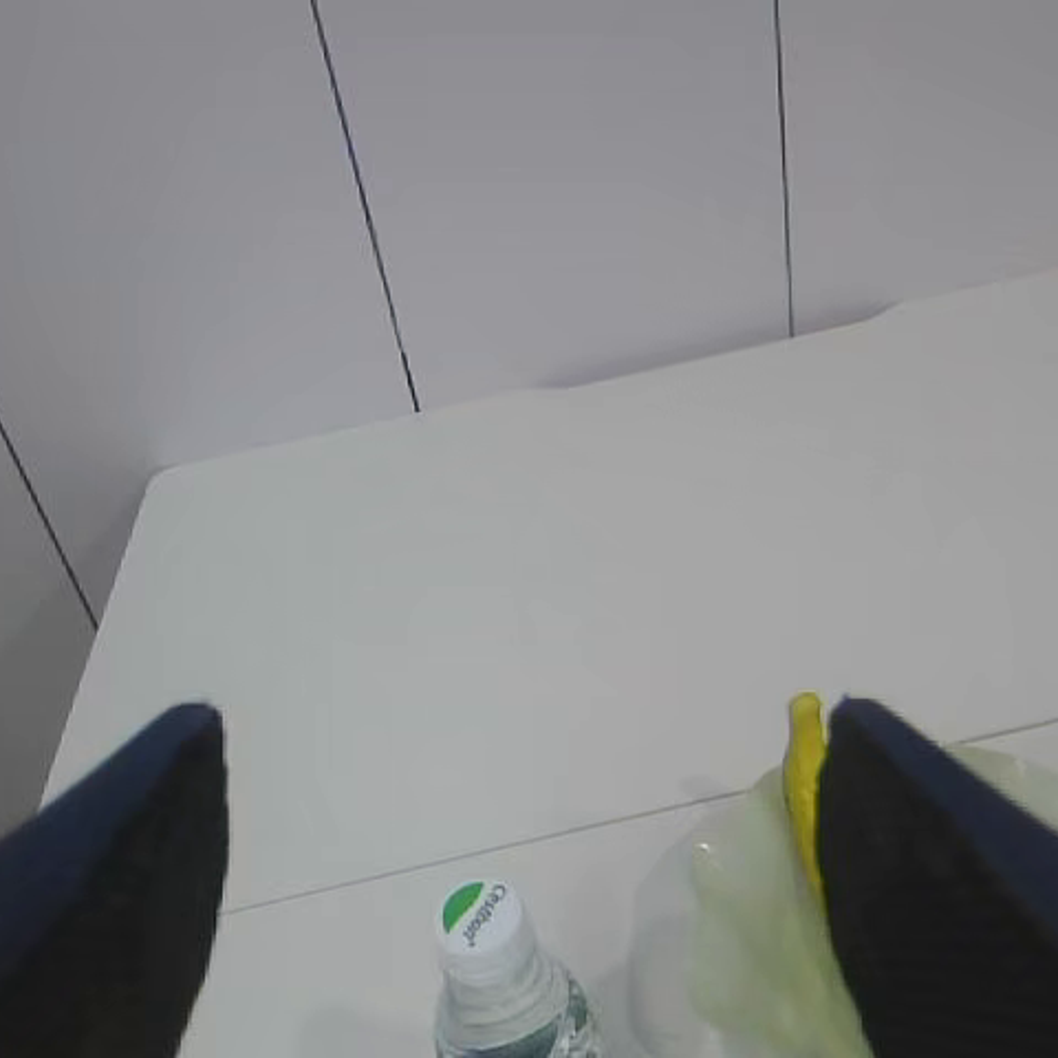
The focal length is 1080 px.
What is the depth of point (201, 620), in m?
0.869
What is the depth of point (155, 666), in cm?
82.4
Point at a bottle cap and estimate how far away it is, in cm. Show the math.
Position in the image: (486, 931)
Endpoints: (438, 939), (530, 927)
Size in the image = √((530 − 438)² + (939 − 927)²) = 93 px
True size ≈ 3.1 cm
Depth = focal length × true size / size in the image = 1080 × 3.1 / 93 = 36.0 cm
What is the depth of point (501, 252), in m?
1.044
